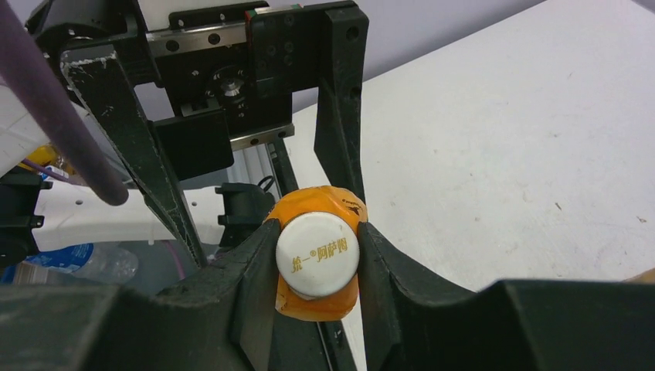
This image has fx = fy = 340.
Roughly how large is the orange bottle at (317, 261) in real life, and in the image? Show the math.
True size ~ 5.8 cm
Edges: (317, 187), (317, 321)
Size in the image = 321 - 187 = 134 px
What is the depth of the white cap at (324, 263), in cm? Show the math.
True size ~ 3.0 cm
Edges: (293, 219), (342, 288)
Size in the image = sqrt((342 - 293)**2 + (288 - 219)**2) = 85 px
Distance from the camera = focal length * true size / size in the image = 340 * 3.0 / 85 = 12.0 cm
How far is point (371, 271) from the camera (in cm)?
10.0
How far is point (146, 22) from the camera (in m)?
0.153
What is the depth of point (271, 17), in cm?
16.1
